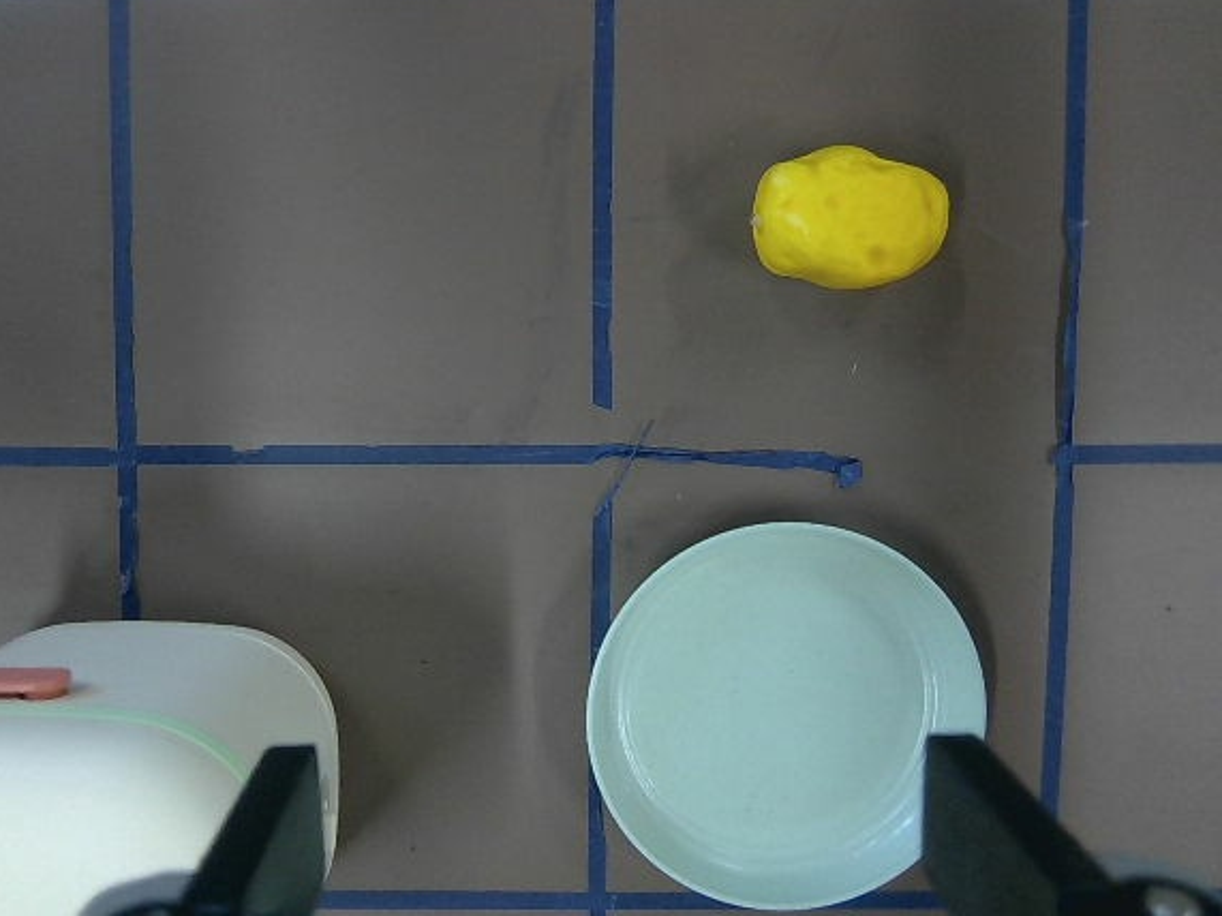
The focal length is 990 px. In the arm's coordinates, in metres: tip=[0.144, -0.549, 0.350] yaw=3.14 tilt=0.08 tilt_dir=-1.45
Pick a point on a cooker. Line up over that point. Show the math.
Cooker: at (90, 767)
Going straight down, the gripper lands at: (575, 505)
Offset right in the image ≈ -0.176 m
Offset up in the image ≈ -0.069 m
Image right, in the arm's axes = (cos(yaw), sin(yaw)) = (cos(3.14), sin(3.14)) = (-1.000, 0.002)
Image up, in the arm's axes = (-sin(yaw), cos(yaw)) = (-0.002, -1.000)
Move = offset right × image right + offset up × image up = -0.176 × (-1.000, 0.002) + (-0.069) × (-0.002, -1.000) = (0.176, 0.069) m
Goal = tip + move = (0.144, -0.549) + (0.176, 0.069) = (0.320, -0.480) m
Length of the move = √(0.176² + 0.069²) = 0.189 m
Already lined up (within 0.02 m)? 0.189 ≥ 0.02, so no
